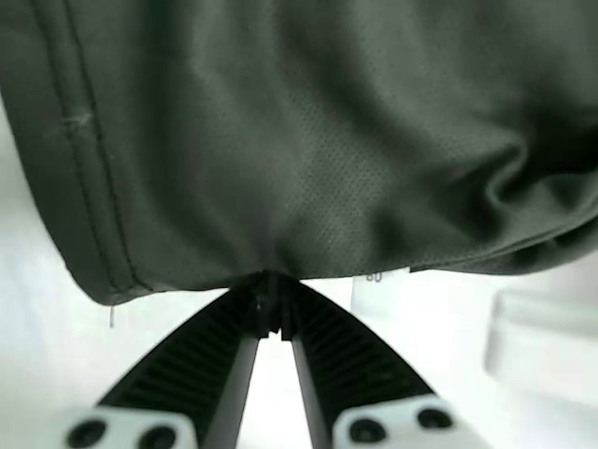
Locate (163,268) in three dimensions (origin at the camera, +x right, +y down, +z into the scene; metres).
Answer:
(-0.037, 0.012, 0.114)

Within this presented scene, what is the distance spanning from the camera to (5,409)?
0.168m

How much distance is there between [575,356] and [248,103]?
0.485ft

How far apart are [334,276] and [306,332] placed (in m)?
0.020

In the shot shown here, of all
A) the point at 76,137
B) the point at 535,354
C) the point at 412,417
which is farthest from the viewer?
the point at 535,354

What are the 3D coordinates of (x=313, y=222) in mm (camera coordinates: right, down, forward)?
(4, 0, 114)

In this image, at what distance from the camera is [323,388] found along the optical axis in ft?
0.283

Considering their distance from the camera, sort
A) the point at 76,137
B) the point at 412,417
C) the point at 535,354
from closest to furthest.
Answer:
the point at 412,417 < the point at 76,137 < the point at 535,354

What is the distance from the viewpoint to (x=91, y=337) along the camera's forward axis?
0.500 feet

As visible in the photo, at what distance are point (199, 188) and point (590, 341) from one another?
0.148 meters

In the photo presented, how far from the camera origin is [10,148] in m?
0.122

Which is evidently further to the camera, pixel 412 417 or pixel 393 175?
pixel 393 175

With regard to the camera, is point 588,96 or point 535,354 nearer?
point 588,96

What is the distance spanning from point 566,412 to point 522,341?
45mm

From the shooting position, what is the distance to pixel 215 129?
103 millimetres

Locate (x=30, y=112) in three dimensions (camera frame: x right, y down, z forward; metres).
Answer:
(-0.063, -0.026, 0.100)

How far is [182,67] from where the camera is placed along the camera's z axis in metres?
0.099

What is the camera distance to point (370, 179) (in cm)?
11.4

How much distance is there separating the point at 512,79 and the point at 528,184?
0.096 ft

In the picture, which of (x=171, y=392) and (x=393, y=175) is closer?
(x=171, y=392)

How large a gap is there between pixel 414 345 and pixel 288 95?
101 millimetres

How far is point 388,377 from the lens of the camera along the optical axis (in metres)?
0.087

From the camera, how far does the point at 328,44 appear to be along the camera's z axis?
101mm
